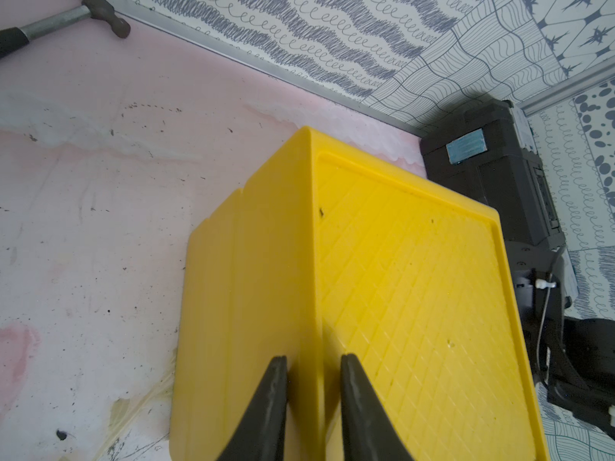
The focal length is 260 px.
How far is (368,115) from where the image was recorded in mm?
526

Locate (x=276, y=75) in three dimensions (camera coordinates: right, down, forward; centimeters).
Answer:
(-4.9, -23.5, 41.4)

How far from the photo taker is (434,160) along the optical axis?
60.5cm

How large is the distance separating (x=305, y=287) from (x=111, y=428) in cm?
24.0

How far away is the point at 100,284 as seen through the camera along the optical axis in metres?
0.23

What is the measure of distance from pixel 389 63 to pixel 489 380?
44.7cm

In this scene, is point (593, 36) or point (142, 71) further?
point (593, 36)

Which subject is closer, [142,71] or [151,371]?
[151,371]

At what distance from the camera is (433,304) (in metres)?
0.14

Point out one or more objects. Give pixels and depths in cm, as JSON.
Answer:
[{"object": "hammer", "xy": [28, 32], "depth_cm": 23.7}]

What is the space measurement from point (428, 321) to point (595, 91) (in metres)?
0.79

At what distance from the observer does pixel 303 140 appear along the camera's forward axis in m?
0.11

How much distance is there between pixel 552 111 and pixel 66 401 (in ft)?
3.15

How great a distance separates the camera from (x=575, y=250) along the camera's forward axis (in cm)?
58.4

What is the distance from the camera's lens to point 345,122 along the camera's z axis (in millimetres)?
485

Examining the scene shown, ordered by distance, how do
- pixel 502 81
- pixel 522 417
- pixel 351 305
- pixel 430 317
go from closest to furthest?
1. pixel 351 305
2. pixel 430 317
3. pixel 522 417
4. pixel 502 81

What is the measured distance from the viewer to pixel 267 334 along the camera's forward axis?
0.11 m

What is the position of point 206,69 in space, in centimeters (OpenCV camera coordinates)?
(-13.3, -19.9, 34.2)
